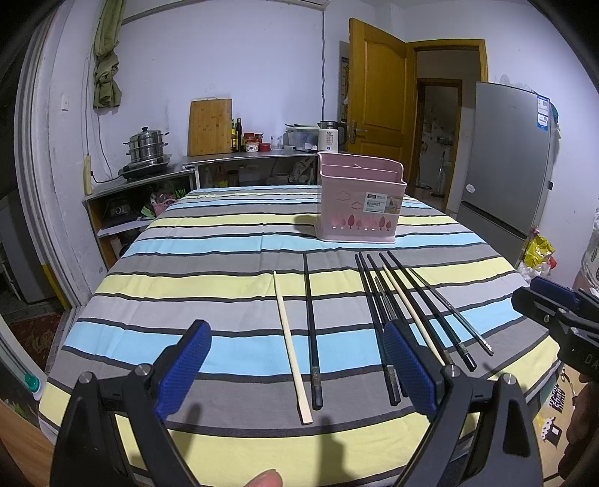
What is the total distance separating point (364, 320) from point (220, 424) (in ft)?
0.574

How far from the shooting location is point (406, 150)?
73.36 inches

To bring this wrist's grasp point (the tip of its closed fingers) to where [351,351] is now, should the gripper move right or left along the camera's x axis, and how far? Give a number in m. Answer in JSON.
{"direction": "right", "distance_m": 0.052}

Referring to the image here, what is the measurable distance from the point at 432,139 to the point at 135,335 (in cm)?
439.1

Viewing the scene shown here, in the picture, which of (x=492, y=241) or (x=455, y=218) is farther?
(x=455, y=218)

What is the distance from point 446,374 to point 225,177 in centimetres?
172.3

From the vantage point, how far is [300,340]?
21.1 cm

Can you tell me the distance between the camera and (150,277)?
28.1cm

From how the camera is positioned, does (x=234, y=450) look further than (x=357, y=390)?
No

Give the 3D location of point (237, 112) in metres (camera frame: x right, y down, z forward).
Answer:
(-0.444, -1.094, 1.454)

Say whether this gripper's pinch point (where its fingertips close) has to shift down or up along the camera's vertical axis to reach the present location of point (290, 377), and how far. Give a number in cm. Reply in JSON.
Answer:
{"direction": "down", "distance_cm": 6.6}

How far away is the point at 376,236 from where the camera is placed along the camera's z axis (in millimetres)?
383

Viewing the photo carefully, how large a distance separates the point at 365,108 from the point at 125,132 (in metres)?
1.842

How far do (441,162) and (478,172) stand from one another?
3167 millimetres

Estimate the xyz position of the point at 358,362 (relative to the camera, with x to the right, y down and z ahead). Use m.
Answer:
(0.057, 0.096, 0.189)

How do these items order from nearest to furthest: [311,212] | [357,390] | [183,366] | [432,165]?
[183,366] < [357,390] < [311,212] < [432,165]

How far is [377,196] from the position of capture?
34.6 centimetres

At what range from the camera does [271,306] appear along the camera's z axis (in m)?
0.248

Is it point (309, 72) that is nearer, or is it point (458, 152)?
point (309, 72)

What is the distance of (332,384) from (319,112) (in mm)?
2056

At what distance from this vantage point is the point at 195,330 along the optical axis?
93 millimetres

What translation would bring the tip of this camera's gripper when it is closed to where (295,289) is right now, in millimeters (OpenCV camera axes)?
(-1, 4, 146)

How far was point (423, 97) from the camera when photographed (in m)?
2.494

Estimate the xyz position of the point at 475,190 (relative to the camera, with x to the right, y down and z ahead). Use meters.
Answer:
(1.010, -0.377, 0.967)

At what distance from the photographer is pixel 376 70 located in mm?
1332

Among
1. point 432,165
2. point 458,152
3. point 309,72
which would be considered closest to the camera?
point 309,72

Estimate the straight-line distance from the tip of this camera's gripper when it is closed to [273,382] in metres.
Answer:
0.082
